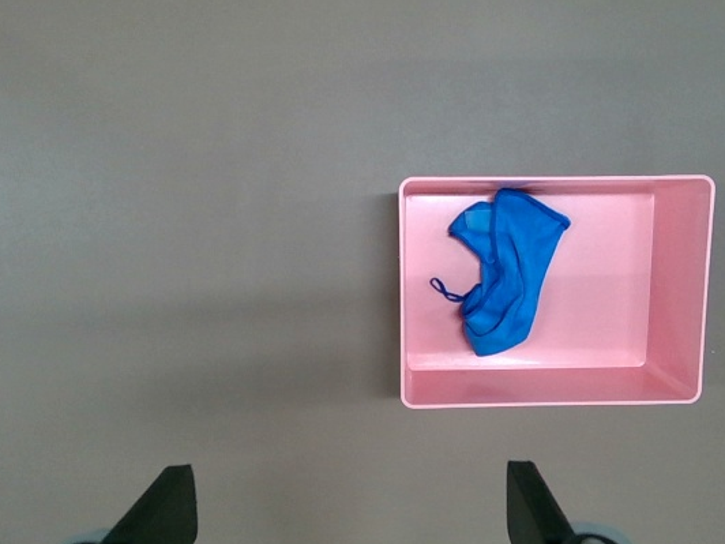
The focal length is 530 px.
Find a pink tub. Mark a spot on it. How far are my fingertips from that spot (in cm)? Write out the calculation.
Where the fingertips would meet: at (351, 472), depth ≈ 16.4 cm
Pink tub: at (618, 333), depth ≈ 64.9 cm
Ahead = object depth - fingertip depth = 64.9 - 16.4 = 48.5 cm
Right of the fingertips ≈ 29.7 cm
Down from the fingertips ≈ 0.6 cm
Straight-line distance = √(ahead² + right² + down²) = √(48.5² + 29.7² + 0.6²) = 56.9 cm
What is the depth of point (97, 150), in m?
0.622
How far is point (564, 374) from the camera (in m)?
0.637
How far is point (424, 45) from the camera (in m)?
0.607
